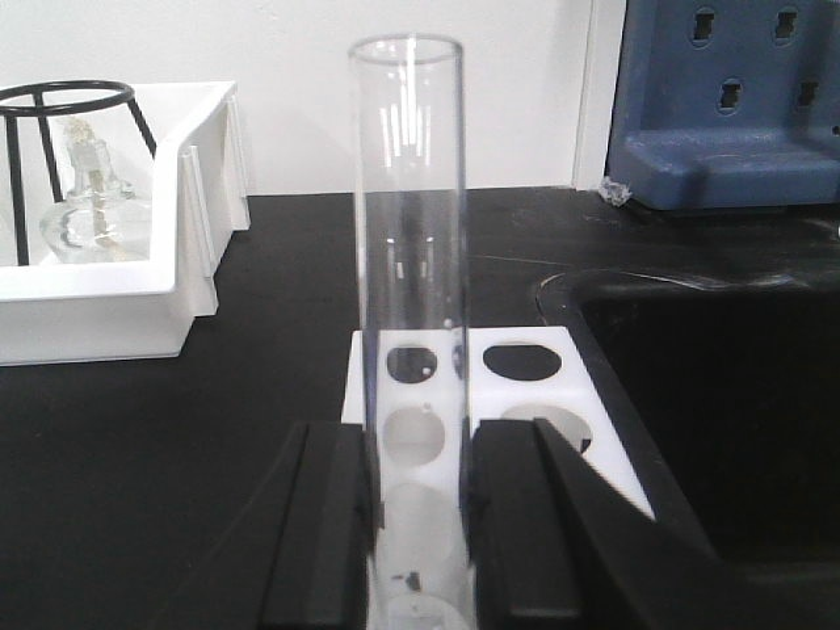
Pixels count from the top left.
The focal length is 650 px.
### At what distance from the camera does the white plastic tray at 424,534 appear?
Estimated at 4.4 inches.

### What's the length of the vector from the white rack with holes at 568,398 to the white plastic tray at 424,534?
The distance is about 3.1 inches.

